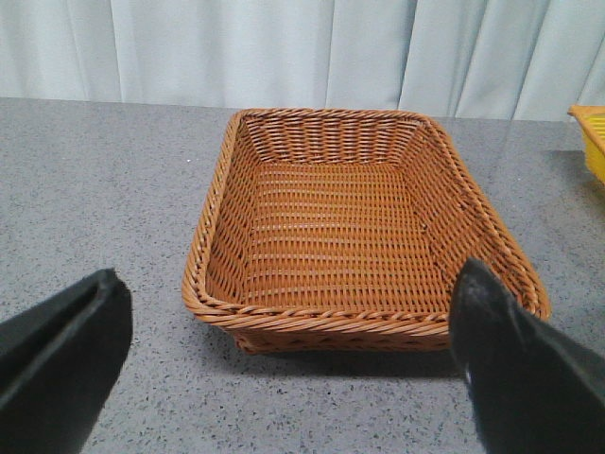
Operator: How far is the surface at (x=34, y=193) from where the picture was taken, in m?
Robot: 0.493
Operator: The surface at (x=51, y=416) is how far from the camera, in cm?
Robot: 7.2
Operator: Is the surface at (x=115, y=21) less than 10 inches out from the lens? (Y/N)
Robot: N
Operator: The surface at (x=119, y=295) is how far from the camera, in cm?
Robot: 9.0
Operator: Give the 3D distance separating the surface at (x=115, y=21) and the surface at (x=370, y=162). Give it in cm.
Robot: 40.4
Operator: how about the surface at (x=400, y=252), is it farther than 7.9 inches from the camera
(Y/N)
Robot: Y
